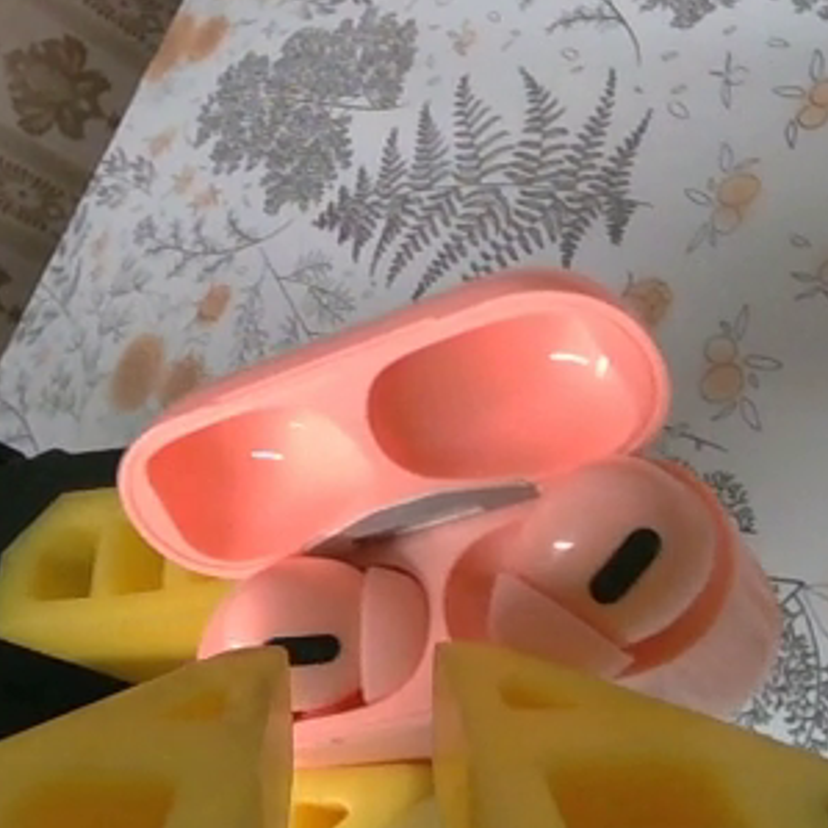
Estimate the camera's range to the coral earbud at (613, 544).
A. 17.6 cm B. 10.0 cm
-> B
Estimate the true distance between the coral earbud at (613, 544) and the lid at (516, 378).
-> 1.8 cm
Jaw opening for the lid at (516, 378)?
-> 1.8 cm
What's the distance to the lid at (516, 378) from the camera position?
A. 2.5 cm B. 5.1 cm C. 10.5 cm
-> C
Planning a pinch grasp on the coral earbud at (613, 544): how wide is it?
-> 1.7 cm
